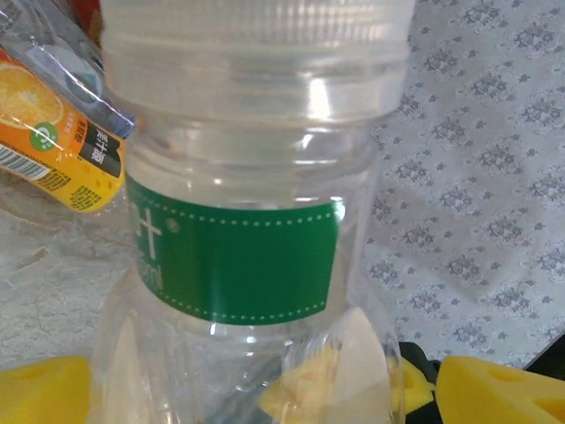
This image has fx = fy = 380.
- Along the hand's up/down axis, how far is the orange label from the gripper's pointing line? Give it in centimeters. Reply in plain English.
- 4.2 cm up relative to the gripper axis.
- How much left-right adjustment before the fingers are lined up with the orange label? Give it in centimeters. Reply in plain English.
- 13.6 cm left, approximately.
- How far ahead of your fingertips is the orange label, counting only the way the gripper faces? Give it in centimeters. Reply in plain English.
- Estimated 13.5 cm.
